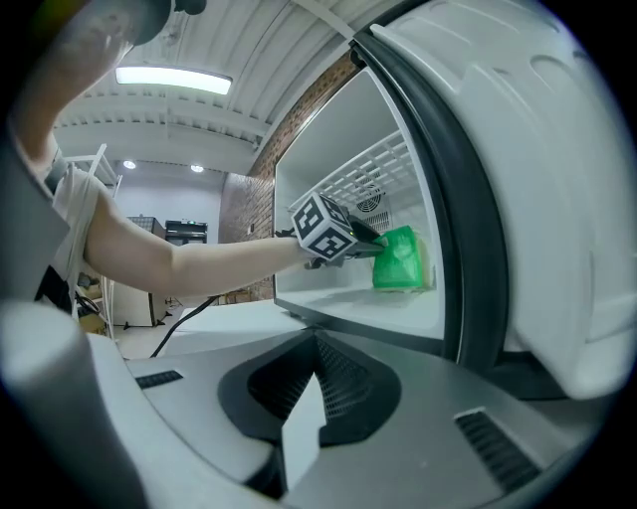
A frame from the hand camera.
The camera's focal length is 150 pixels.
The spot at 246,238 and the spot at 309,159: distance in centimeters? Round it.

Somewhere around 184 cm.

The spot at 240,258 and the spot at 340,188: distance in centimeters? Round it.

Somewhere around 26 cm.

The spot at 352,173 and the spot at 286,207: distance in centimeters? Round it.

Somewhere around 23 cm.

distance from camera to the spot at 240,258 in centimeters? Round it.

Maybe 24 cm.

